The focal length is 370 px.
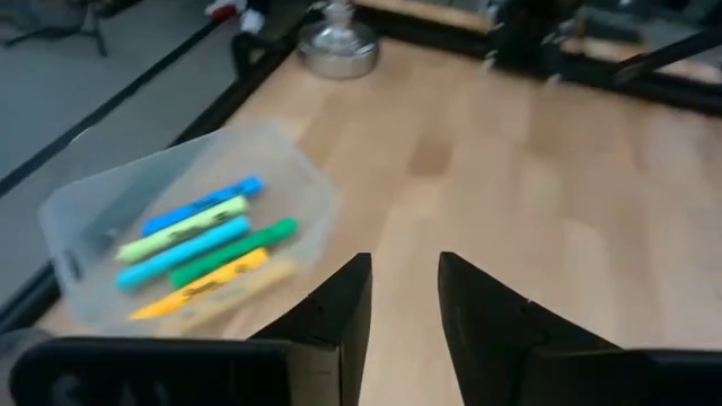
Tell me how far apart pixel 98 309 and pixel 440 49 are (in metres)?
0.607

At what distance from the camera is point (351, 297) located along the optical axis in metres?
0.076

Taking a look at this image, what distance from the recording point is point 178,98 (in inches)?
72.52

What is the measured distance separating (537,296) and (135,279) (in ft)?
1.204

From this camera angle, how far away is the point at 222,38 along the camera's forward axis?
221.4 centimetres

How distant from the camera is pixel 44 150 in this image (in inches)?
61.57

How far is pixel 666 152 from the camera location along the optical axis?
507 millimetres

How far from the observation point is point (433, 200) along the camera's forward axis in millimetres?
417

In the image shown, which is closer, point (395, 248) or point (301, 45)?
point (395, 248)

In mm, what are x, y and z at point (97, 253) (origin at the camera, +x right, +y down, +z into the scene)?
(-241, 42, 327)

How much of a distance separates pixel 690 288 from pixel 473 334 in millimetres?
432

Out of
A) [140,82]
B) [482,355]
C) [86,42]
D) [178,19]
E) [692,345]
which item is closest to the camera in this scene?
[482,355]

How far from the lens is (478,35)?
644mm

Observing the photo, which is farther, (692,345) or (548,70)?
(548,70)

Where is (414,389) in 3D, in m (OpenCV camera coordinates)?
(0.040, 0.146, 0.291)

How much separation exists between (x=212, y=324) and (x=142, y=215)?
0.462 feet

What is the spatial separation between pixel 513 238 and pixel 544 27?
37.3cm

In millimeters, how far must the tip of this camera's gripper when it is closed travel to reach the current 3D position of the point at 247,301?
253

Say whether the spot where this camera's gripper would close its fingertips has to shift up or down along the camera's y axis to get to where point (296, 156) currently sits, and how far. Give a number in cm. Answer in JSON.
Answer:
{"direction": "up", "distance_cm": 6.6}

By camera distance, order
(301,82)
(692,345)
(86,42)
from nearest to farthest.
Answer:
(692,345)
(301,82)
(86,42)

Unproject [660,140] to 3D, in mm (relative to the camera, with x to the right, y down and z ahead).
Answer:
(430, -96, 525)

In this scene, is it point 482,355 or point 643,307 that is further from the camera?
point 643,307

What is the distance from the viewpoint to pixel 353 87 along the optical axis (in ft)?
1.792

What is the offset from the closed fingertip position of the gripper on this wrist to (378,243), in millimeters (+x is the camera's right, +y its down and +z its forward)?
(5, 18, 266)

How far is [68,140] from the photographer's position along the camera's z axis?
5.281 feet

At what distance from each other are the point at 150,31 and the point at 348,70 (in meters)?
2.292

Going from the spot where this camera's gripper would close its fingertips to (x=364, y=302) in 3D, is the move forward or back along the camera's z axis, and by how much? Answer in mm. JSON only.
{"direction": "back", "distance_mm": 23}
